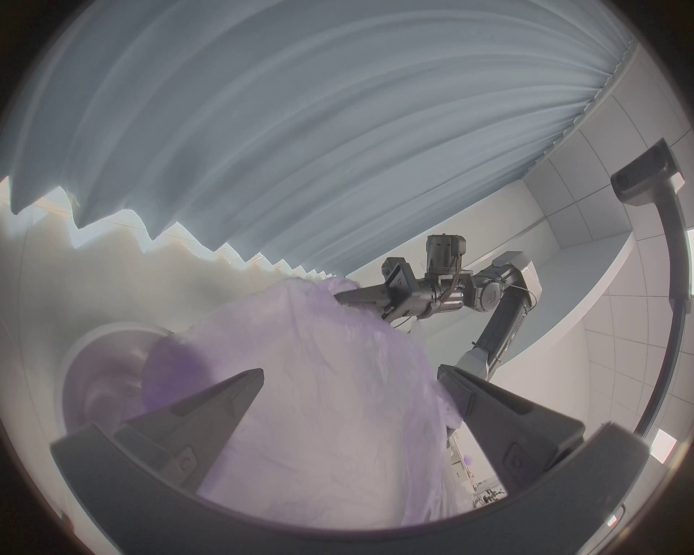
<question>Camera distance of the surface at x=216, y=150?
a: 172 mm b: 282 mm c: 464 mm</question>
<answer>b</answer>
<question>For this image, determine the depth of the surface at x=507, y=199.
a: 2920 mm b: 1655 mm</question>
<answer>b</answer>
<question>What's the distance from my viewpoint to the surface at x=205, y=215?
a: 315 mm b: 459 mm</question>
<answer>b</answer>
<question>Which one is less deep in the scene, the surface at x=340, y=123 or the surface at x=479, y=254?
a: the surface at x=340, y=123 b: the surface at x=479, y=254</question>
<answer>a</answer>
<question>What's the length of the vector from the surface at x=479, y=254 to the surface at x=205, y=215?
a: 1594 mm b: 2284 mm</question>
<answer>b</answer>
<question>What depth does the camera see the surface at x=353, y=274 at?
a: 2226 mm b: 1039 mm</question>
<answer>a</answer>
<question>Say the depth of the surface at x=450, y=192.
a: 1105 mm b: 577 mm</question>
<answer>a</answer>
